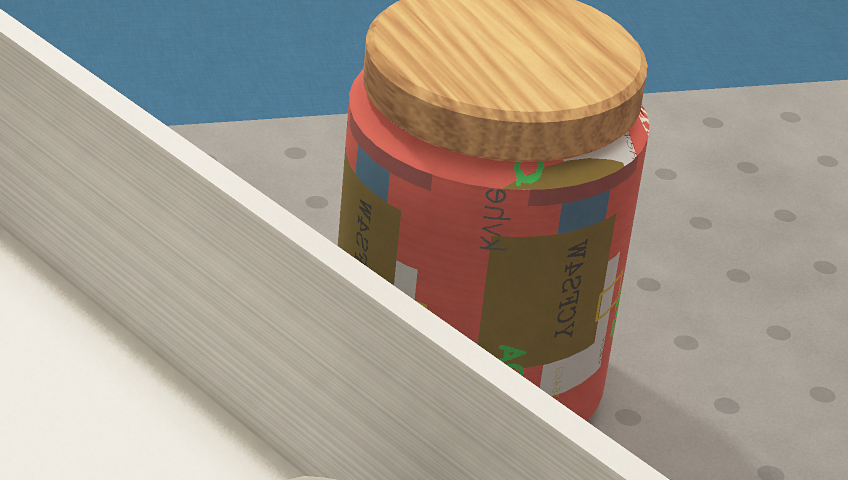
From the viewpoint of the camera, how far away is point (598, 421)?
1.903ft

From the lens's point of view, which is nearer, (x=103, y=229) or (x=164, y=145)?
(x=164, y=145)

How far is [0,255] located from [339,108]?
1.549 m

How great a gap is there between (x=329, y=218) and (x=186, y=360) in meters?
0.103

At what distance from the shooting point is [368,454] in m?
0.517

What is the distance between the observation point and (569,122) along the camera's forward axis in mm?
501

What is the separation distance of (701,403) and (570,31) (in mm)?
127

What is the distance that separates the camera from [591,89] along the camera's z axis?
0.510m

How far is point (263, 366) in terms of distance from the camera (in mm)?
541

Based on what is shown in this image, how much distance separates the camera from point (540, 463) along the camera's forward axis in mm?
464

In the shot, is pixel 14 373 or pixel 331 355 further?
pixel 14 373

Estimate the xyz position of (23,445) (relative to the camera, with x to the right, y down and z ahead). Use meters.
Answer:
(-0.110, 0.057, 0.544)

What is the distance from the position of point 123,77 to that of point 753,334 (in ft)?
5.327

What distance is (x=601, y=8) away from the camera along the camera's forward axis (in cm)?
241.9

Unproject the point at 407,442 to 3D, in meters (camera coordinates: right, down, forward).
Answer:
(-0.004, 0.051, 0.502)

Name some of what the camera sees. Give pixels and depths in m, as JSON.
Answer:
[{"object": "jar", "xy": [501, 176], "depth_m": 0.505}]

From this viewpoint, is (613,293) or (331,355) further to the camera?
(613,293)

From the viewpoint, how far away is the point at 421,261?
0.522m
